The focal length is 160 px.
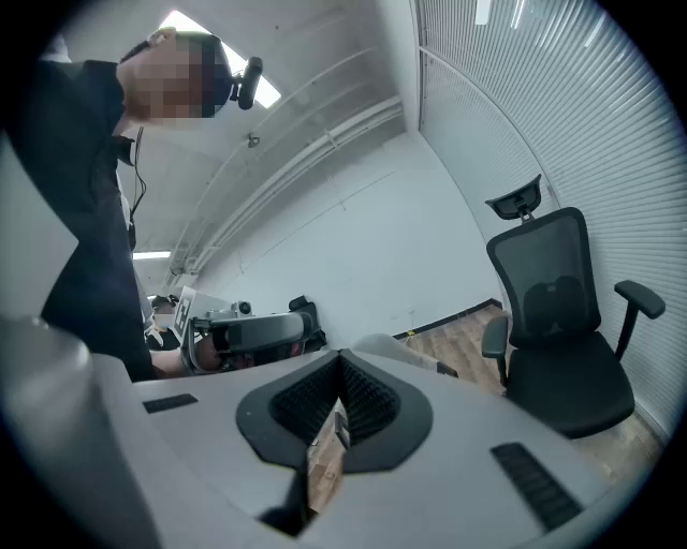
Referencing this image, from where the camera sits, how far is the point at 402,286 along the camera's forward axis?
2.091 m

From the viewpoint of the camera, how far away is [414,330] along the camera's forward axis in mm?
2080

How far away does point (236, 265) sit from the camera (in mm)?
3144

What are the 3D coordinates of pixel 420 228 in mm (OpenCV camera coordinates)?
(963, -563, 1920)

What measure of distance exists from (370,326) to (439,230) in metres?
1.618

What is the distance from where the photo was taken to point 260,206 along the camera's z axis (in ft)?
7.921

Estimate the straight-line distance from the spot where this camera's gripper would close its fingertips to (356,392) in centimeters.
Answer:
3.3

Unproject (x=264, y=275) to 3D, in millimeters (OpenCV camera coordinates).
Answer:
(-1506, 37, 2884)

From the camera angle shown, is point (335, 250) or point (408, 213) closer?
point (408, 213)

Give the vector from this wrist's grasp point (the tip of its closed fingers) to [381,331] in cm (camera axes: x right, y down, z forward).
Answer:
(54.7, 80.4, 214.9)

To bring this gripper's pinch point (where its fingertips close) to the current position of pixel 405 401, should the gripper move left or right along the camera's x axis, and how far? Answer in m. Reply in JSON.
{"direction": "right", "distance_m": 0.031}

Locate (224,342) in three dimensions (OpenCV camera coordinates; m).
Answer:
(-0.119, 0.069, 0.133)

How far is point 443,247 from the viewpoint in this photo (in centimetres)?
183.4

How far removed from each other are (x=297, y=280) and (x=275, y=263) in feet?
1.846

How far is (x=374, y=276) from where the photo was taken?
7.264 feet

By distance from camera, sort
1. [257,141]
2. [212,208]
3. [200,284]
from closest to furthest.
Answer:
[257,141] < [212,208] < [200,284]

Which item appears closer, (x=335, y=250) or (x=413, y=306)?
(x=413, y=306)

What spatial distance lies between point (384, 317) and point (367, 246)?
104.0 centimetres

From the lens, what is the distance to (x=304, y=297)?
260.1 cm

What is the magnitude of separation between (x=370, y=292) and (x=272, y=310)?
191.4 cm

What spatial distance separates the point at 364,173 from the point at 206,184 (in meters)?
2.478

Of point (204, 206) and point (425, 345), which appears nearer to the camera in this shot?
point (425, 345)

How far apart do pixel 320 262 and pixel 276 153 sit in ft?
6.087

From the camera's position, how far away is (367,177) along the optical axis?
2.107 m

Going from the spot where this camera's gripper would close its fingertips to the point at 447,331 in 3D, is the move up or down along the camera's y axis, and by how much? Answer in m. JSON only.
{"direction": "down", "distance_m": 0.675}

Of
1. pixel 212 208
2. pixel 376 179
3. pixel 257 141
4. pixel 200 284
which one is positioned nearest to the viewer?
pixel 257 141

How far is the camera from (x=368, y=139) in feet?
6.643
